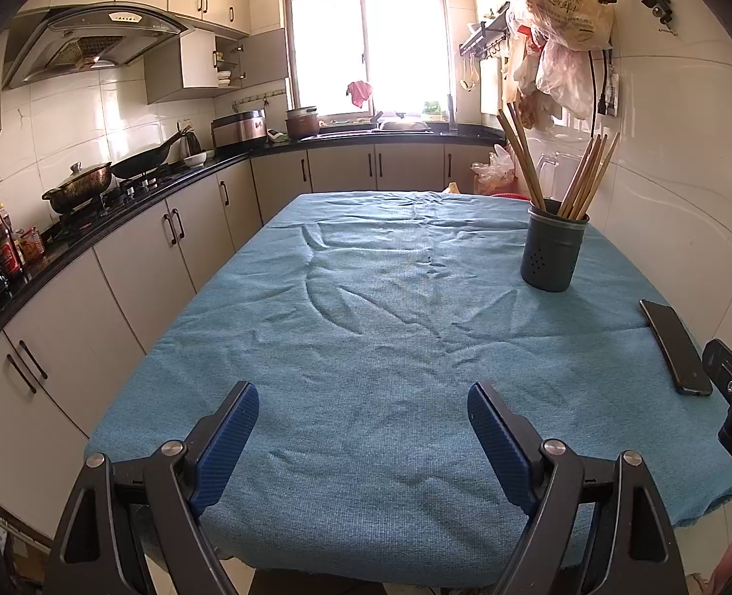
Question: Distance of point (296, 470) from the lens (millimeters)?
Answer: 173 mm

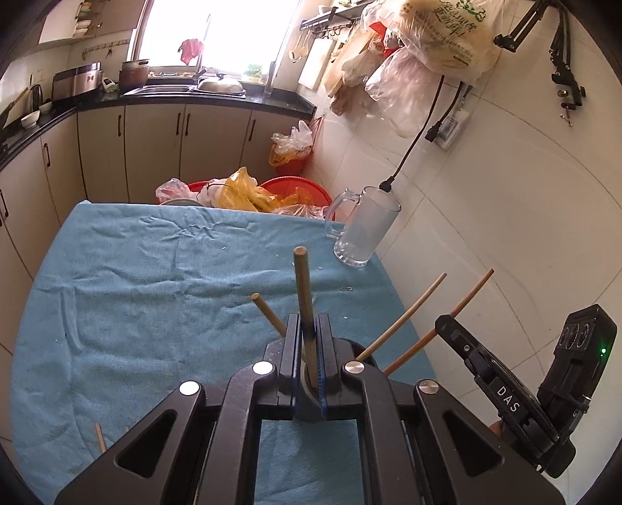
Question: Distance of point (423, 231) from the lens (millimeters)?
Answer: 546 mm

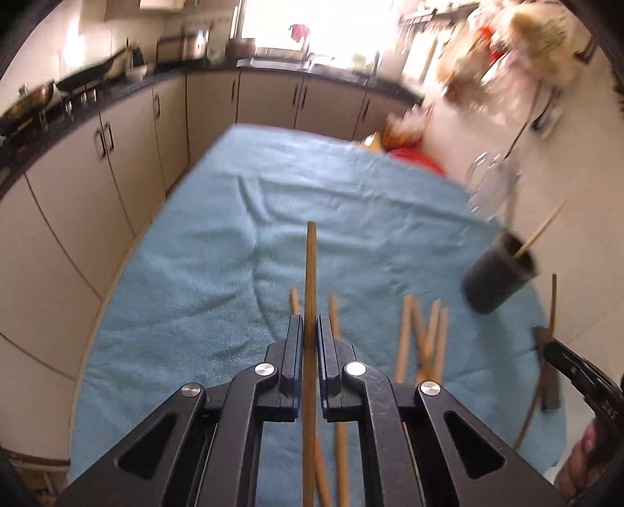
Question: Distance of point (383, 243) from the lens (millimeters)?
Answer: 318 mm

